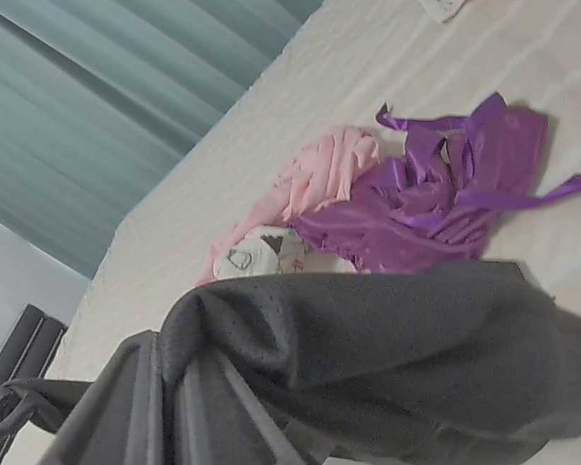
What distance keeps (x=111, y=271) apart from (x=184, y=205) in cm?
52.5

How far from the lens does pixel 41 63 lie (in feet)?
4.76

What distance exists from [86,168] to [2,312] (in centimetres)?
155.6

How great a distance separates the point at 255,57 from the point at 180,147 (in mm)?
628

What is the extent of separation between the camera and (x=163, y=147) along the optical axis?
183.8cm

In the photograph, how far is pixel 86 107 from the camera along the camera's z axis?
5.459ft

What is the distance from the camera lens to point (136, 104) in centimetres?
168.2

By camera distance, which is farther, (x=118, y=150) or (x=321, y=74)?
(x=118, y=150)

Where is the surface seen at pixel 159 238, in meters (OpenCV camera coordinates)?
(-0.417, 0.030, 1.163)

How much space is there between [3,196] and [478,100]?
2.90 metres

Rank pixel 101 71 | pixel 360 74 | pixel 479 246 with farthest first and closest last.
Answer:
pixel 101 71 → pixel 360 74 → pixel 479 246

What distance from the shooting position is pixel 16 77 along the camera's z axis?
1.49m

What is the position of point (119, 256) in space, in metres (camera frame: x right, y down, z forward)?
(-0.701, 0.122, 1.451)

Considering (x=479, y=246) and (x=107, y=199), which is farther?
(x=107, y=199)

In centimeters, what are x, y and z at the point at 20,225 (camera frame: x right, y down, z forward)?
(-208.5, 3.9, 240.5)

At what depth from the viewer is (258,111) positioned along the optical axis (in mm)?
1062

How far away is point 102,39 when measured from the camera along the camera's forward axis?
1.40m

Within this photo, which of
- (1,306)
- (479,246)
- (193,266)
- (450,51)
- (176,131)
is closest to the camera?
(479,246)

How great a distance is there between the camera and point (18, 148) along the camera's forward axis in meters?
1.87

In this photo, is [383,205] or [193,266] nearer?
[383,205]

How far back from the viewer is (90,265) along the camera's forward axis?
8.852 ft

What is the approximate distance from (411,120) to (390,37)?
0.25 metres

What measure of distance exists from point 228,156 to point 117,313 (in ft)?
1.92
